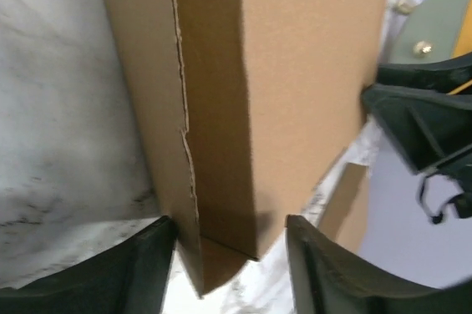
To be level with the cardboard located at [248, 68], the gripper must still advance 0.4 inches.
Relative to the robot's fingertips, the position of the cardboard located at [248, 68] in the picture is higher.
